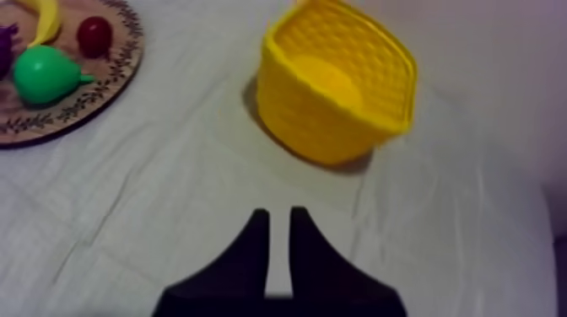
**So how far away from us is the surface at (306, 142) in this picture? (in millimetres)**
362

**Which one is closer up, the surface at (120, 34) or the surface at (432, 206)?**
surface at (120, 34)

**Depth of the surface at (355, 218) from the viewer? (in millimetres)**
373

